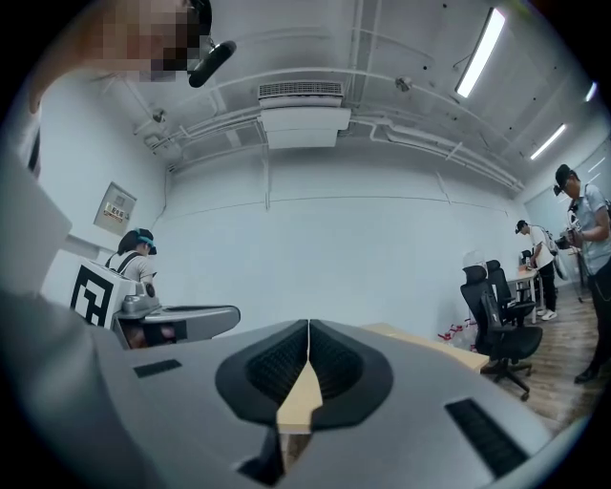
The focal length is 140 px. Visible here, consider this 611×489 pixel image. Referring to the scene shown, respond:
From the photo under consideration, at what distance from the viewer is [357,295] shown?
1.342 metres

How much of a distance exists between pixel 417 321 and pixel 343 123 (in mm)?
2401

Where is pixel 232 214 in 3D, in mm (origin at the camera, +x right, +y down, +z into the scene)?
(-920, -432, 1646)

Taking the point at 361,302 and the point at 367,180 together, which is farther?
the point at 367,180

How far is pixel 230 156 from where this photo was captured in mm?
1968

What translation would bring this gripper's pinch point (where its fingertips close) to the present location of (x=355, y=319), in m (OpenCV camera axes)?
(0.476, 0.623, 1.172)

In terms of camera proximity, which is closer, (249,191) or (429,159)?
(249,191)

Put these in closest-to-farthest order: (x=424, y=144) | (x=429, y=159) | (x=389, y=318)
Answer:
(x=389, y=318), (x=424, y=144), (x=429, y=159)

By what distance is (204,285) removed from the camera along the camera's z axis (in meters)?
1.421

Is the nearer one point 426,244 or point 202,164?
point 426,244

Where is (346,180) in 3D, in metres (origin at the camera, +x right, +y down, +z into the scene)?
(0.506, -0.885, 1.733)

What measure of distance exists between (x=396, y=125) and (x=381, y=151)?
0.681 metres

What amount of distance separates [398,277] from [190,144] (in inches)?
137.78

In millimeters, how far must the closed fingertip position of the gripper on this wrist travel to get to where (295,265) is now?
1345

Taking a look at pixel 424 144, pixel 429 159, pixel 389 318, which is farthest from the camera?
pixel 429 159

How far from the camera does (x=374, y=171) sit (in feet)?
5.854

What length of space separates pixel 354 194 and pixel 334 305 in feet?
4.274

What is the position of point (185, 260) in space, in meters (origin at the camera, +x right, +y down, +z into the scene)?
(-1.533, 0.137, 1.514)

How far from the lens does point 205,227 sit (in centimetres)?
161.9

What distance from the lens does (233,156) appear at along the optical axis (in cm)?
197.0

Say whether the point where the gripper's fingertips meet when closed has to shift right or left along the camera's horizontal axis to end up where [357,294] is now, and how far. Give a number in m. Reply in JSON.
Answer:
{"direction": "right", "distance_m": 0.504}

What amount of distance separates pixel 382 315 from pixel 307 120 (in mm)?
2283

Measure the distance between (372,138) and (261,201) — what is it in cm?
161.1

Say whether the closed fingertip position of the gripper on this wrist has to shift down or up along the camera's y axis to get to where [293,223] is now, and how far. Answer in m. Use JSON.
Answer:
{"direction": "up", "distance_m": 0.333}

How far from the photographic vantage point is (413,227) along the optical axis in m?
1.527

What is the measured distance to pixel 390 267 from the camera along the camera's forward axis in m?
1.406

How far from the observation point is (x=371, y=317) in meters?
1.276
